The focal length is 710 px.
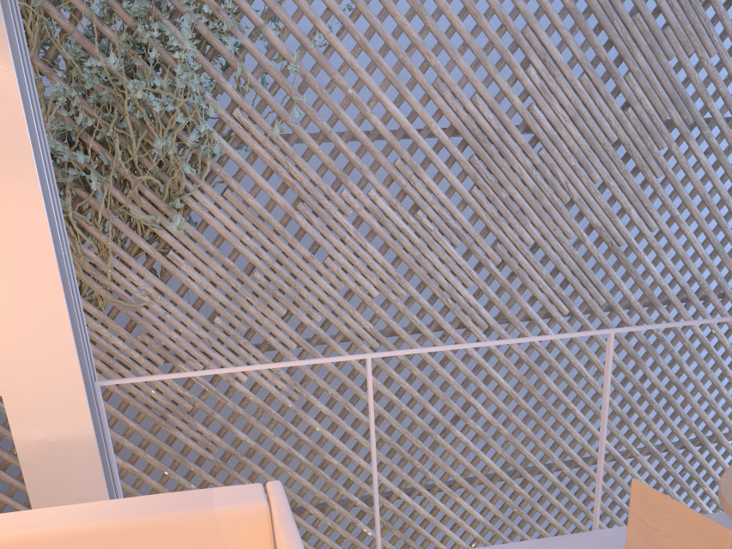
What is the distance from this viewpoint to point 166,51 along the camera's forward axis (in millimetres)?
2930

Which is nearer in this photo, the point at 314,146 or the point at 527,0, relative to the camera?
the point at 314,146

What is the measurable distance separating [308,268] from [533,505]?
1651 millimetres

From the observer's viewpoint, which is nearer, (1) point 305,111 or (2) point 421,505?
(1) point 305,111

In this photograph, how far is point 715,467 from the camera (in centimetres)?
396

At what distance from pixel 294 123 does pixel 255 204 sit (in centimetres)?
32

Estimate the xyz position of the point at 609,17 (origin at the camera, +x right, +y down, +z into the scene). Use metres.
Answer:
(0.99, -0.97, 3.50)

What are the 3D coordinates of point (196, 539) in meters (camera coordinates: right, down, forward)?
(-0.26, 0.38, 1.01)

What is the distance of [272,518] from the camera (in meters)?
1.07

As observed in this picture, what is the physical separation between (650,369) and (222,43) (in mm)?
2464

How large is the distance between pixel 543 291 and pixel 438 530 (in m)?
1.23

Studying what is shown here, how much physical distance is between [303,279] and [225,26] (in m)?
0.87

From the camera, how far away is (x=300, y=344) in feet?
10.2

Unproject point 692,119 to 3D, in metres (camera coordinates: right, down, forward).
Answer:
(1.45, -0.63, 3.66)

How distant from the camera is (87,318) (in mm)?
2823

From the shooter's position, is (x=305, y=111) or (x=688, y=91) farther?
(x=688, y=91)

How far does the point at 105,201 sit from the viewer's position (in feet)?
9.55

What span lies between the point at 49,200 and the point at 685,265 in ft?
10.4

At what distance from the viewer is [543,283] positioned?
346cm

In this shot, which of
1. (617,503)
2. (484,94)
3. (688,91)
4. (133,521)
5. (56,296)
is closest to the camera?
(133,521)

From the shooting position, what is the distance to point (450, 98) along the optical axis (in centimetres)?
328

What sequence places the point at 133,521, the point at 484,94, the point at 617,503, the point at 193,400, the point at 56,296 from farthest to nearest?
the point at 617,503 > the point at 484,94 > the point at 193,400 > the point at 56,296 > the point at 133,521

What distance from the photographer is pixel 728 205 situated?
12.4 feet
